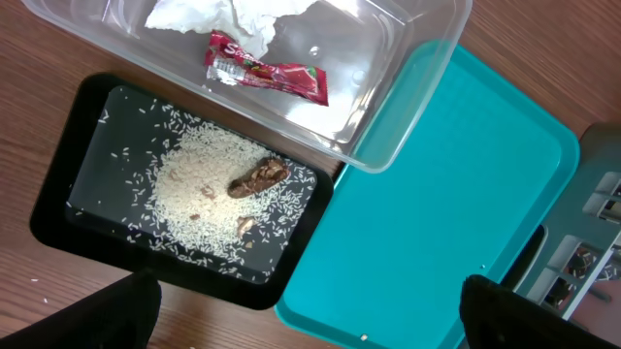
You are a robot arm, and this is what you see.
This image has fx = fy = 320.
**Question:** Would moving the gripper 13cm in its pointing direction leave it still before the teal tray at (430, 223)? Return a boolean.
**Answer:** True

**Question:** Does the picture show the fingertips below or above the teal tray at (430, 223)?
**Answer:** Below.

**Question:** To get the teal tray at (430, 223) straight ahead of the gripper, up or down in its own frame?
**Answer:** Down.

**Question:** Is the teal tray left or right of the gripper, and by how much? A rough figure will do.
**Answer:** Right: 16cm.

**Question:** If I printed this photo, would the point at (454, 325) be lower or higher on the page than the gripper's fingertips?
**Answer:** Lower.

